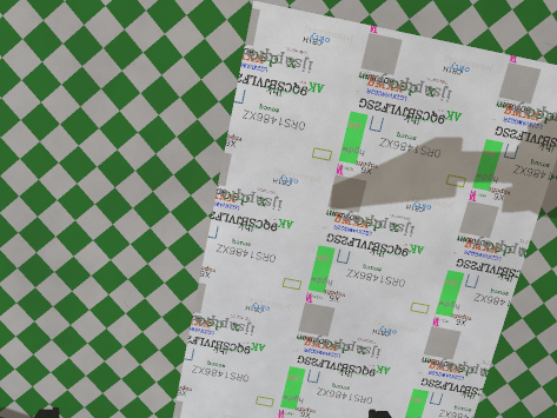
Input: Report the depth value at the point at [532, 395]. Measure in centimetres. Just the number.
Output: 38.5
Input: How much distance separates the camera from the point at [279, 81]? Measure in centimetres. Just the number.
Output: 32.5
Input: How far back from the lens is the point at [223, 278]? Measure in centimetres. Just the number.
Output: 34.9
Input: Order the point at [271, 387] and the point at [97, 22] by distance to the camera: which is closest?
Output: point at [97, 22]
Input: Quick one: depth of the point at [55, 375]? Measure in centimetres. Just the number.
Output: 35.4
Input: Tell me how far into the scene the point at [115, 164] sits, measured from the camera. Measure in centimetres. Just the number.
Output: 32.7
